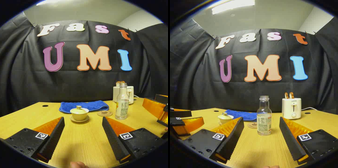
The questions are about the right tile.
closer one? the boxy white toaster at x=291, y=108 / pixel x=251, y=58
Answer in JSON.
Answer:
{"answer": "boxy white toaster at x=291, y=108"}
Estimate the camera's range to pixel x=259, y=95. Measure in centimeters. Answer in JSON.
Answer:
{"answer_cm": 71.5}
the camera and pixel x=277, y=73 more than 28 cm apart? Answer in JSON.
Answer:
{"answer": true}
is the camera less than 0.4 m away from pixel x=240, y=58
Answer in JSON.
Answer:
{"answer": false}
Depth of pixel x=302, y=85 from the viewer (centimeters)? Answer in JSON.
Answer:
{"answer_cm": 61.3}
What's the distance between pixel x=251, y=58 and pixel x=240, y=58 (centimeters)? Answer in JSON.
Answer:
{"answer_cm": 13.3}
